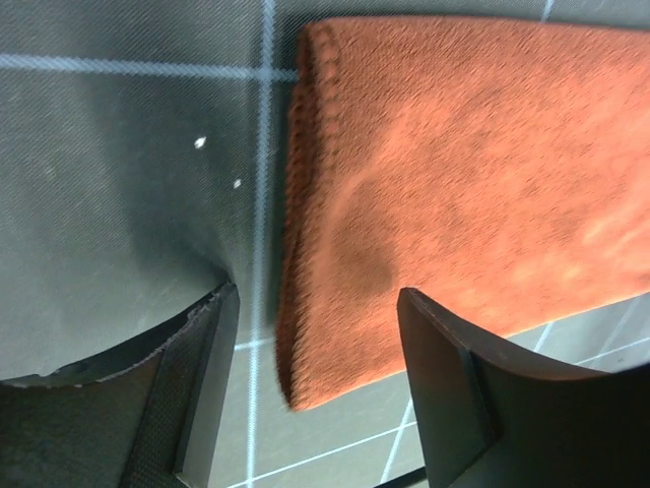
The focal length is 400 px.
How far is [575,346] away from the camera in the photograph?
318mm

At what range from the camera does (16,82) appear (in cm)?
9.5

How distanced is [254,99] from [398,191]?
0.060 m

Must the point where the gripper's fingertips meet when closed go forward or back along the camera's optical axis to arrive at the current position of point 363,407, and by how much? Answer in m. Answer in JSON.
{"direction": "forward", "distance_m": 0.084}

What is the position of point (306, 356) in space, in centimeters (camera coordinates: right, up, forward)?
(-0.8, -4.3, 15.4)

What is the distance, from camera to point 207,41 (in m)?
0.106

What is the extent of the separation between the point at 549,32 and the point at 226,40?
11.3cm

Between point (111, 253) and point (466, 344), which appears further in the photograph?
point (111, 253)

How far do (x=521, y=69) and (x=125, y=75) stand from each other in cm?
12.9

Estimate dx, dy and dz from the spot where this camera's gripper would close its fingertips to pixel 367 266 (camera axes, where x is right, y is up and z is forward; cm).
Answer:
(1.9, 1.0, 0.8)

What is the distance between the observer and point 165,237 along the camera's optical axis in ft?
0.426

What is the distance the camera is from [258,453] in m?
0.216

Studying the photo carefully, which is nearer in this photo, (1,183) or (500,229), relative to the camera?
(1,183)

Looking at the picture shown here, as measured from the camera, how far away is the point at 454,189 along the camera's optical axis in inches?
6.18

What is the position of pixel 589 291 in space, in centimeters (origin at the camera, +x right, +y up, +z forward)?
(16.2, -2.8, 24.3)

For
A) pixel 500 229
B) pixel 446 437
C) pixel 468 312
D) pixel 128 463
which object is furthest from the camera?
pixel 468 312

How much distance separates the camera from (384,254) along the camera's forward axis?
15.8 centimetres

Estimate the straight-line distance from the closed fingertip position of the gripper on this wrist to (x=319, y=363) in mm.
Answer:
30

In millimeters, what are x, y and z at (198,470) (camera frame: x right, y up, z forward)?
(-33, -58, 103)

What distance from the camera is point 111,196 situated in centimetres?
11.7

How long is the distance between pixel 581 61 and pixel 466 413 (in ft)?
0.472

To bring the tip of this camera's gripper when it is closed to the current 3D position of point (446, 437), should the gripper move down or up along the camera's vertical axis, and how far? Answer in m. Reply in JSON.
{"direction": "down", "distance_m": 0.027}

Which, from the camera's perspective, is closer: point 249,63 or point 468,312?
point 249,63

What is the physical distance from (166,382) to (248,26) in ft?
0.304

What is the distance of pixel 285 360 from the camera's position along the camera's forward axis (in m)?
0.153

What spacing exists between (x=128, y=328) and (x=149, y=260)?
0.097ft

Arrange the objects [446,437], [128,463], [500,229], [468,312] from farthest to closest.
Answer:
[468,312], [500,229], [446,437], [128,463]
